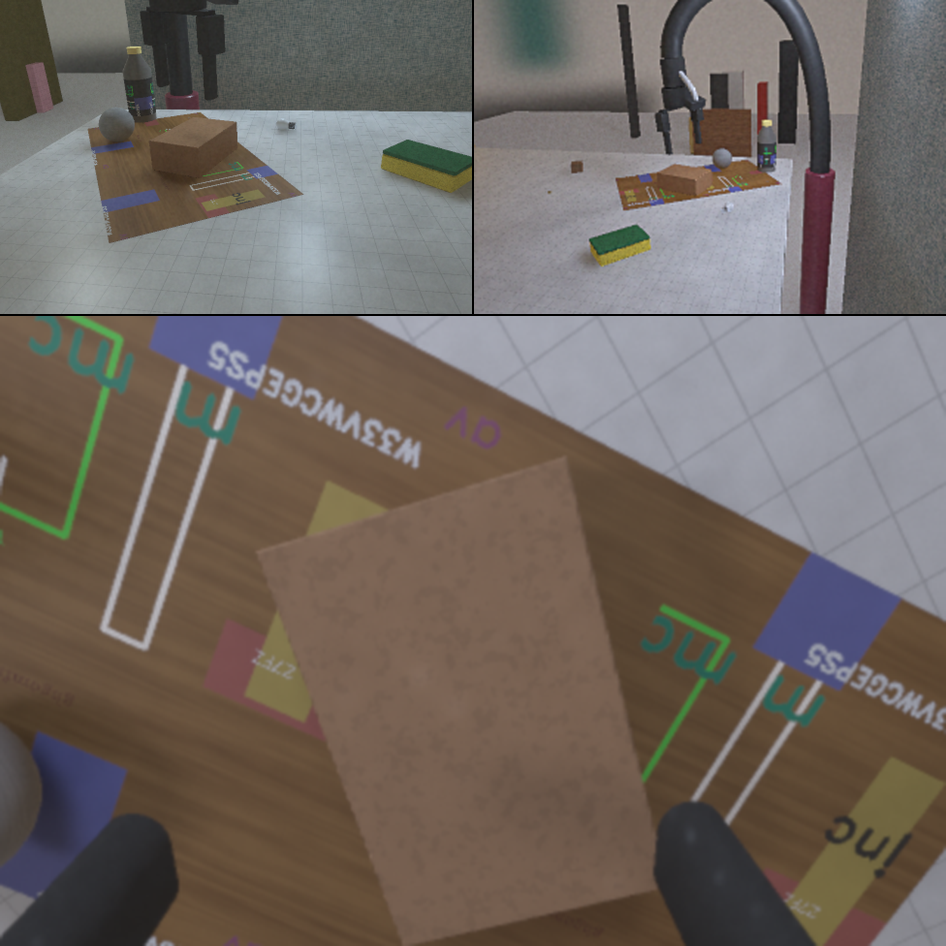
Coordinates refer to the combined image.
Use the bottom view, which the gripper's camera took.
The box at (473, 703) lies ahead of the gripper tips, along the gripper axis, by 6.5 centimetres.
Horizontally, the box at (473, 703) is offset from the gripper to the right.
